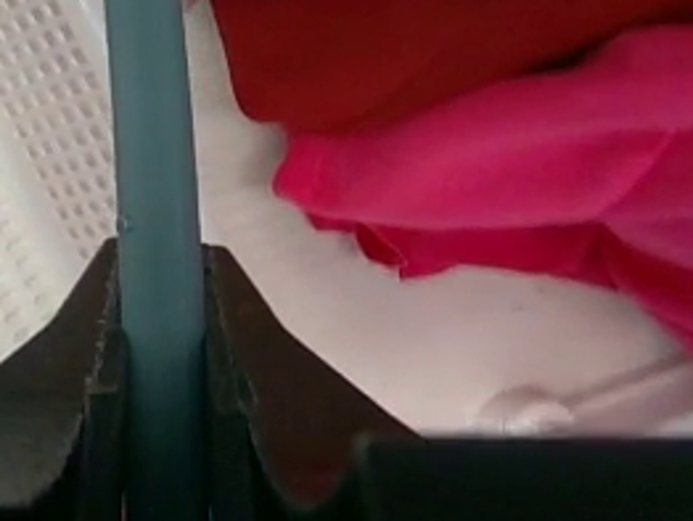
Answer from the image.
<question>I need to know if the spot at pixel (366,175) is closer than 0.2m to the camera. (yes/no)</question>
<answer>No.</answer>
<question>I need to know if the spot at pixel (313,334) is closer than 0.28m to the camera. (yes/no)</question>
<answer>No.</answer>
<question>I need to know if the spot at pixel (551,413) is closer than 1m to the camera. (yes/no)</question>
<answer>Yes.</answer>
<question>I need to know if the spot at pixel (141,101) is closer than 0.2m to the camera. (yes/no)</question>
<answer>Yes.</answer>
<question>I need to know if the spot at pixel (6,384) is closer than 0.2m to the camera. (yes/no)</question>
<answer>Yes.</answer>
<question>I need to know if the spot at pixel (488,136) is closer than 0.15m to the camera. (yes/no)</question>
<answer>No.</answer>
